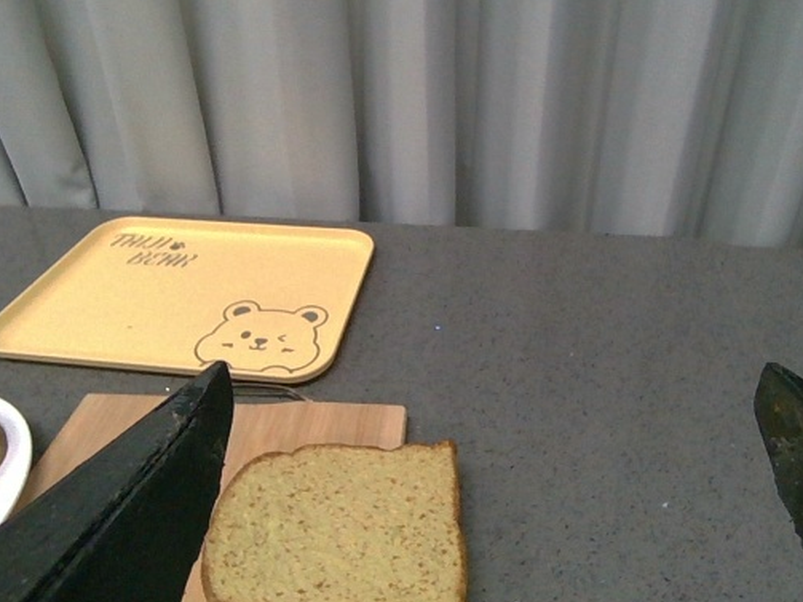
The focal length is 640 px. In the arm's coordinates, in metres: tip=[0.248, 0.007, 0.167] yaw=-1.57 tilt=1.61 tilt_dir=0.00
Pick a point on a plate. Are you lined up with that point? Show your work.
Plate: at (3, 487)
Where the gripper would land, going straight down: below the image
Error right in the image ≈ -0.278 m
Error up in the image ≈ 0.193 m
Image right, in the arm's axes = (cos(yaw), sin(yaw)) = (cos(-1.57), sin(-1.57)) = (0.001, -1.000)
Image up, in the arm's axes = (-sin(yaw), cos(yaw)) = (1.000, 0.001)
Move = error right × image right + error up × image up = -0.278 × (0.001, -1.000) + 0.193 × (1.000, 0.001) = (0.193, 0.278) m
Target = tip + move = (0.248, 0.007) + (0.193, 0.278) = (0.441, 0.285) m
Length of the move = √(0.193² + 0.278²) = 0.338 m
Lined up (within 0.02 m)? 0.338 ≥ 0.02, so no
